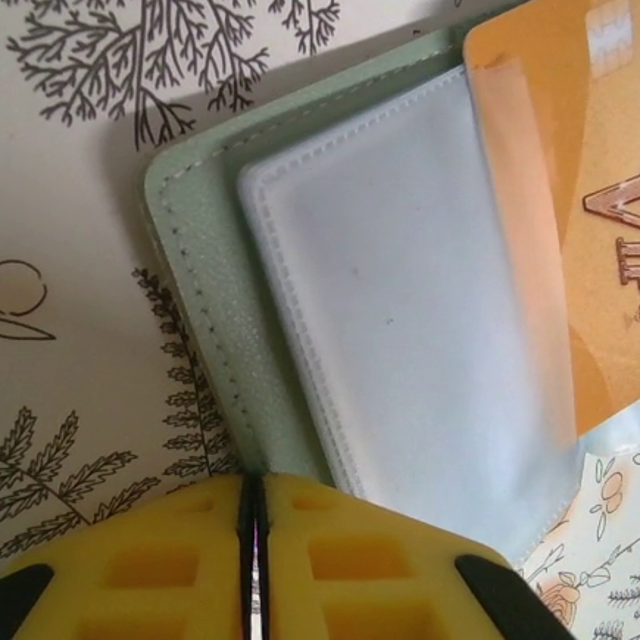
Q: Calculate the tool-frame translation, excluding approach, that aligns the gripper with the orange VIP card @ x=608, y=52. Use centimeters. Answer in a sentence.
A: To line the gripper up with the orange VIP card @ x=608, y=52 in its own frame, it should move 5.6 cm right and 6.6 cm up.
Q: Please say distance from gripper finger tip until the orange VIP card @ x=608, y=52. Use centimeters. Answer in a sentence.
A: The gap between the jaw tips and the orange VIP card is about 9.1 cm.
